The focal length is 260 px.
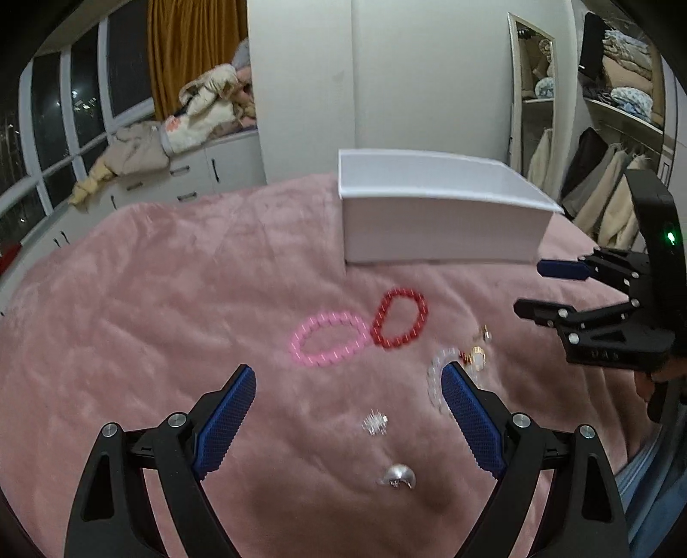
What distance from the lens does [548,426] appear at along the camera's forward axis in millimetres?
162

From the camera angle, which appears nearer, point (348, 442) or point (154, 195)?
point (348, 442)

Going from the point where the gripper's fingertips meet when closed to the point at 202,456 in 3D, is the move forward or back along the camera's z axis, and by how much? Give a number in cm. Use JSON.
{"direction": "back", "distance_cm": 7.3}

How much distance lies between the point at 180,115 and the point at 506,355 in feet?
5.212

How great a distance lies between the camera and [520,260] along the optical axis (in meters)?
0.315

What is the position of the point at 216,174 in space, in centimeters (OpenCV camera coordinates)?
(-70.8, -66.1, 120.6)

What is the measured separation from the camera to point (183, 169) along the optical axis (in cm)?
113.0

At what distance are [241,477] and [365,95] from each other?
1240 millimetres

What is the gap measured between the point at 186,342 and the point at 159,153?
1.393 meters

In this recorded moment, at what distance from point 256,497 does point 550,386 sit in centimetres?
27.3

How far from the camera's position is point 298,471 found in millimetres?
162

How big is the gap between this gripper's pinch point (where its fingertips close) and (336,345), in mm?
120

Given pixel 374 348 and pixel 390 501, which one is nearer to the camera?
pixel 390 501

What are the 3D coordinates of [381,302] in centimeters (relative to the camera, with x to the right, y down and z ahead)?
(3.8, 0.7, 28.4)

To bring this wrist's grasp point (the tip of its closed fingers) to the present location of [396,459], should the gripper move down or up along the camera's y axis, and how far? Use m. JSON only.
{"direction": "down", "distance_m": 0.088}

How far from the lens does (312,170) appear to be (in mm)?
1001

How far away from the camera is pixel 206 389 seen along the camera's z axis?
0.673 ft

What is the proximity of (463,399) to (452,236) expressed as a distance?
9.47 inches

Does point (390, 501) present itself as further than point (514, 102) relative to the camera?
No

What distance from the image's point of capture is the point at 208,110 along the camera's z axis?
0.940 m

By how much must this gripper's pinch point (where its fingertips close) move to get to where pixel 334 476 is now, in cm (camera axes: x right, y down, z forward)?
(-0.8, 9.7, 3.0)

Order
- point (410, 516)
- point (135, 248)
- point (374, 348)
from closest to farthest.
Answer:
point (410, 516) < point (374, 348) < point (135, 248)

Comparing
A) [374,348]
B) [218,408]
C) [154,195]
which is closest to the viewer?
[218,408]

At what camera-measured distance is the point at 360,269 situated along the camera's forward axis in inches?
12.48

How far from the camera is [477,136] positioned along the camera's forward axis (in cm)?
104.0

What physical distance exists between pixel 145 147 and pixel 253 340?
1.501 meters

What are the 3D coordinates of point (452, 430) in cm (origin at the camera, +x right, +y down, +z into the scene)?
(8.5, 10.8, 17.9)
